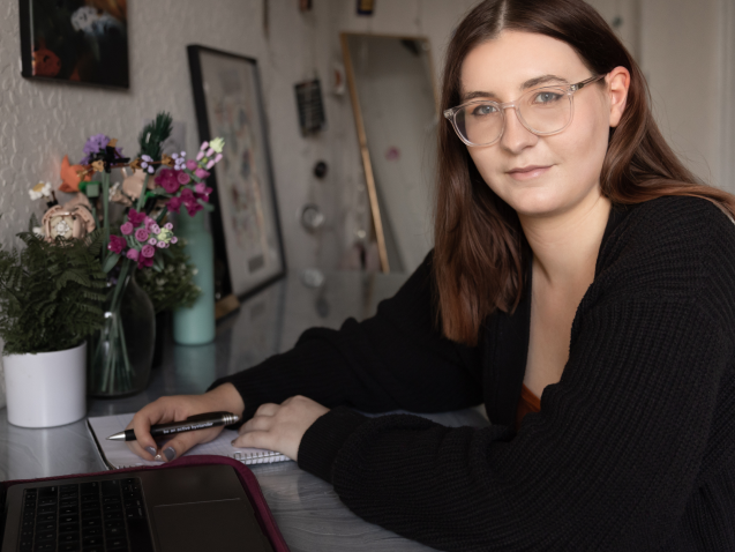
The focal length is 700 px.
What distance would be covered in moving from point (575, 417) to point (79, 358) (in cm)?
74

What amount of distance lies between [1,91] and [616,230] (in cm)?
95

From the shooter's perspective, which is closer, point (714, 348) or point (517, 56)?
point (714, 348)

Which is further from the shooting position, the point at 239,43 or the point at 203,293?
the point at 239,43

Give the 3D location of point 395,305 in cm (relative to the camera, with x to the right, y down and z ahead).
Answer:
(5, 5, 130)

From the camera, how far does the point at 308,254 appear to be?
10.2 feet

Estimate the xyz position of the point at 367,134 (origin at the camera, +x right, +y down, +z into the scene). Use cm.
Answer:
(0, -67, 329)

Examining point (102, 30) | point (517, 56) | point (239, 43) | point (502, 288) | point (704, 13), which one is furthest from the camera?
point (704, 13)

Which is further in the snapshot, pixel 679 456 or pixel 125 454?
pixel 125 454

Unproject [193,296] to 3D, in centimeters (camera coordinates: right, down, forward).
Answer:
(-38, 4, 151)

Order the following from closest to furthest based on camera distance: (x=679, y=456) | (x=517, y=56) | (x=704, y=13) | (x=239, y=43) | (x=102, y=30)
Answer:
(x=679, y=456) < (x=517, y=56) < (x=102, y=30) < (x=239, y=43) < (x=704, y=13)

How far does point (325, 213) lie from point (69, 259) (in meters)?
2.34

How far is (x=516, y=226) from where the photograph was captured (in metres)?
1.20

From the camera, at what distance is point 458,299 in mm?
1177

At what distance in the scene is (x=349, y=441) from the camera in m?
0.86

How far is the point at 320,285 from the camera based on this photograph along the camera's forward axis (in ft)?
7.48

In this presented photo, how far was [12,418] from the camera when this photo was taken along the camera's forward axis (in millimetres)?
1056

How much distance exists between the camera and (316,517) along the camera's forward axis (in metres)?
0.81

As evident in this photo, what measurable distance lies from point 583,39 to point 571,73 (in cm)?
5

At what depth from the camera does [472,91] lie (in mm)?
961

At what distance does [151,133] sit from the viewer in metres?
1.19

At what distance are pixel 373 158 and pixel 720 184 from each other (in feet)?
5.11

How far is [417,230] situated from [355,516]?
8.78 feet
